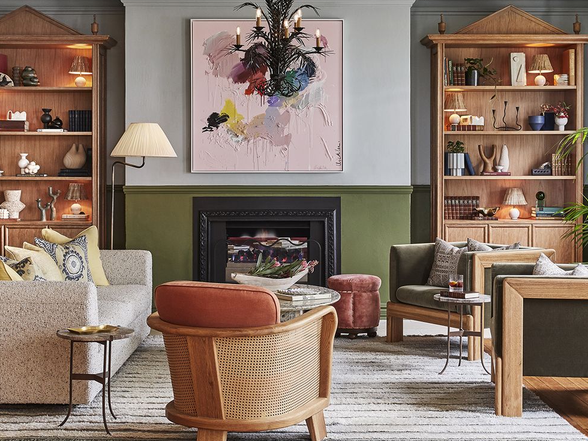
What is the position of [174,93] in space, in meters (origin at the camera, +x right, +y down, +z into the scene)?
(-1.08, -1.14, 6.52)

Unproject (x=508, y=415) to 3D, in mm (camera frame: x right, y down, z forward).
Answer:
(1137, 1034, 3843)

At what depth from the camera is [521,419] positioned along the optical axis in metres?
3.79

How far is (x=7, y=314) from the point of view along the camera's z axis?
3703 millimetres

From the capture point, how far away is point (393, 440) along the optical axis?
3.47 metres

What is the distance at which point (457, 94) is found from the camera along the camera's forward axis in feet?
22.5

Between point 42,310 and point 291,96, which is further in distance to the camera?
point 291,96

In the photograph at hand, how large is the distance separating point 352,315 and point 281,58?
231cm

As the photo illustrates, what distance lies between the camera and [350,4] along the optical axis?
6541mm

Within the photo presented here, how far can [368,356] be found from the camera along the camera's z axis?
519 cm

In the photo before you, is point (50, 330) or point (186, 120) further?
point (186, 120)

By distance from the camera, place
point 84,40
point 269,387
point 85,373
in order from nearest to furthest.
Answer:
point 269,387 → point 85,373 → point 84,40

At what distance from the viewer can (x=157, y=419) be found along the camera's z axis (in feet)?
12.4

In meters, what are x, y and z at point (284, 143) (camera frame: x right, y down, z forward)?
(-0.08, -0.69, 6.51)

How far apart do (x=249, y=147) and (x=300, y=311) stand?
2.64m

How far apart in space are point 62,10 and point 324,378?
4.95 meters

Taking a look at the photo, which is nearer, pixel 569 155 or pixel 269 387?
pixel 269 387

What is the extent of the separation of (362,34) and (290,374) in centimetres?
413

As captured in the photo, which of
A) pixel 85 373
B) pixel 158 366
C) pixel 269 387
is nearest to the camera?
pixel 269 387

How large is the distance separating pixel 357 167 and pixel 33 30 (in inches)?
126

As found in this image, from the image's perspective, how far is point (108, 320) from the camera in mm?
4206

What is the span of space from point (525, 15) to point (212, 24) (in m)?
2.86

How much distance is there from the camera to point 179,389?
3.26 m
